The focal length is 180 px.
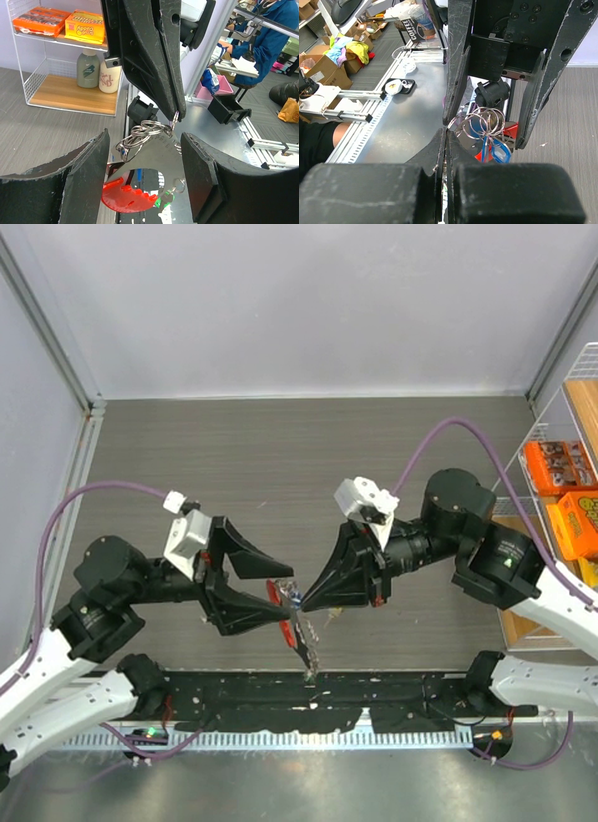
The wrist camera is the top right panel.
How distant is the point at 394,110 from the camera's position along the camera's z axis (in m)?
0.727

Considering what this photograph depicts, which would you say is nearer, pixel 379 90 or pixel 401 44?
pixel 379 90

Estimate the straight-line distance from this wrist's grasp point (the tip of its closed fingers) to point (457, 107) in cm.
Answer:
2.9

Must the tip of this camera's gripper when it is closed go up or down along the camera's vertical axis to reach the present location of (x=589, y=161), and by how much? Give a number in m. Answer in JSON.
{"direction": "down", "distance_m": 0.105}

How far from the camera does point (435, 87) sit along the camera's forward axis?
743 millimetres

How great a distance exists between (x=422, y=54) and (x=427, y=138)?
19.40 inches

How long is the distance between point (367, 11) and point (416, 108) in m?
0.374

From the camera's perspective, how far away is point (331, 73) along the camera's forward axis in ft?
6.919

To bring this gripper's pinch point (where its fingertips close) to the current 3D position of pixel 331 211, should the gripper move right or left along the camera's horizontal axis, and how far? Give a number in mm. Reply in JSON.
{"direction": "left", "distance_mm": 16}

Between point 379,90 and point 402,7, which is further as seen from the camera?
point 402,7

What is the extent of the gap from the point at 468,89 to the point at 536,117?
550mm

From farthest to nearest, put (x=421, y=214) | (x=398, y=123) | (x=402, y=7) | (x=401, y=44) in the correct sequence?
(x=401, y=44)
(x=402, y=7)
(x=398, y=123)
(x=421, y=214)

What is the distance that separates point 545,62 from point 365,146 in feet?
2.157

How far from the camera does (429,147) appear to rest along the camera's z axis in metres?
0.101

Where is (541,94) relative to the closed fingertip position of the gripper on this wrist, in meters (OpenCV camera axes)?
(0.074, -0.032, -0.008)

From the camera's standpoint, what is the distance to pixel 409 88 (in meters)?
0.759

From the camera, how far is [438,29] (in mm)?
510

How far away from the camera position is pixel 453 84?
6.09 inches

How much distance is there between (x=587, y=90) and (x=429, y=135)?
51.8 cm

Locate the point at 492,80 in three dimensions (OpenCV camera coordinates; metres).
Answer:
(0.048, -0.034, 0.203)

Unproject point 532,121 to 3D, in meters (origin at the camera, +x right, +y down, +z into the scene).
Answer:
(0.066, 0.007, 0.144)

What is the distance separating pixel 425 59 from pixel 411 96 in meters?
0.236

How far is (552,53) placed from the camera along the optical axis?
0.137m

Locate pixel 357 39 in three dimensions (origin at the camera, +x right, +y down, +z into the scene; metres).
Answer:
(-1.329, -1.044, 2.630)

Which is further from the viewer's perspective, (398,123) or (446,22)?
(398,123)

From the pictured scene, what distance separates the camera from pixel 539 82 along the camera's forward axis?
14.5cm

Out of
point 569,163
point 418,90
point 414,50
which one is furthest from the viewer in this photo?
point 414,50
